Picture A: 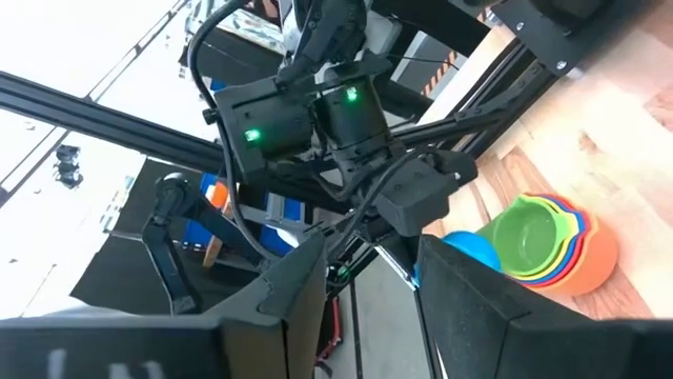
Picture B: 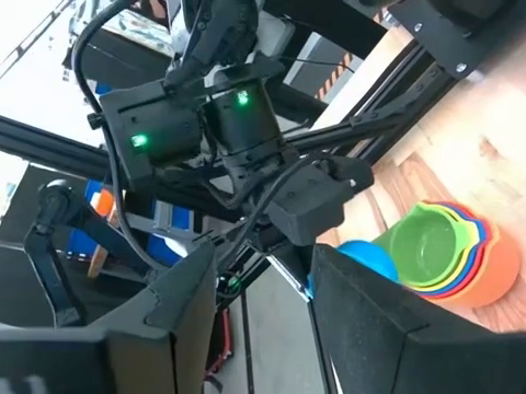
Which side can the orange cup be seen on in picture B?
right

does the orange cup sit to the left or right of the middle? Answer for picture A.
right

